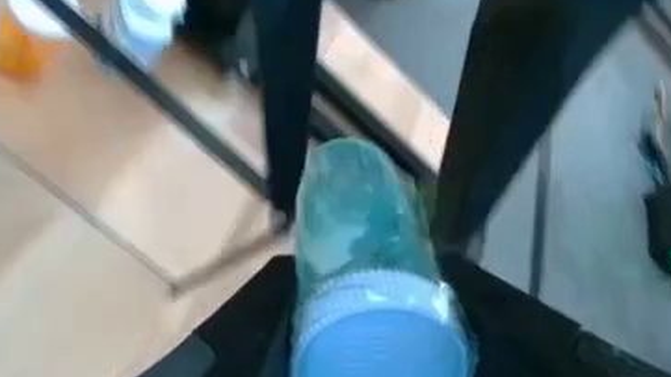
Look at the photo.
Operator: The spot at pixel (290, 51) and the spot at pixel (658, 64): which one is nearer to the camera?
Robot: the spot at pixel (290, 51)
Operator: which one is more distant the spot at pixel (545, 273) or the spot at pixel (294, 147)
Robot: the spot at pixel (545, 273)
Operator: Camera-to-spot at pixel (209, 88) range?
Robot: roughly 533 mm
Operator: Is the spot at pixel (8, 103) or is the spot at pixel (645, 242) the farther one from the camera?
Robot: the spot at pixel (645, 242)
Operator: how far between the spot at pixel (209, 88) and the spot at pixel (290, 51)
Robot: roughly 440 mm
